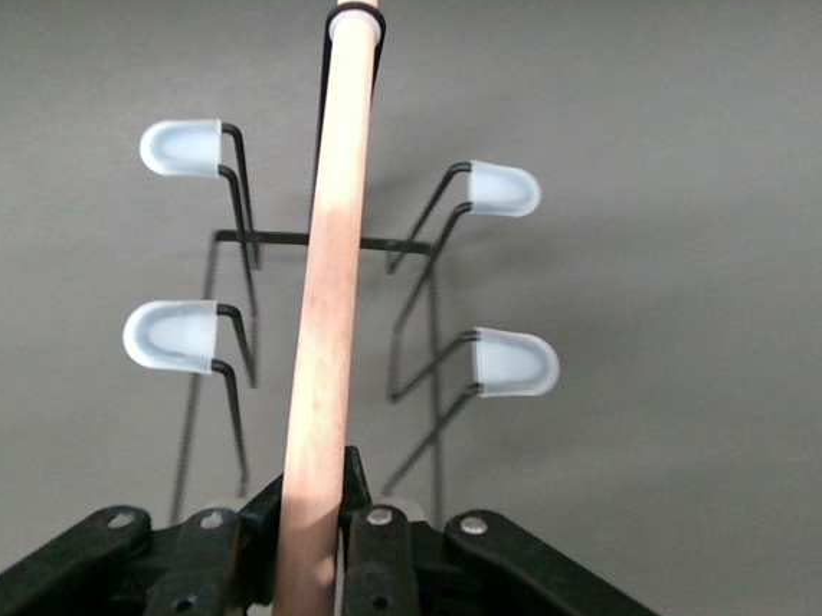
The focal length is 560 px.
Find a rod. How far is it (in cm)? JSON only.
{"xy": [326, 328], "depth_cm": 13.6}
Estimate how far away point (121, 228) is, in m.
0.38
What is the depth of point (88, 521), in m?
0.10
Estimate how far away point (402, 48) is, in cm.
35.4
